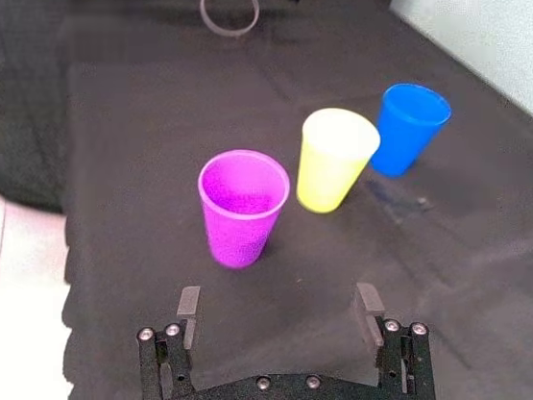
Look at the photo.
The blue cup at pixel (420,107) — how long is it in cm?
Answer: 9.5
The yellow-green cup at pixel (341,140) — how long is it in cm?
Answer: 9.6
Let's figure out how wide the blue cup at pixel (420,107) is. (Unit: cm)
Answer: 5.6
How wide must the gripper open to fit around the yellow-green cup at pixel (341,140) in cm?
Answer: 5.6
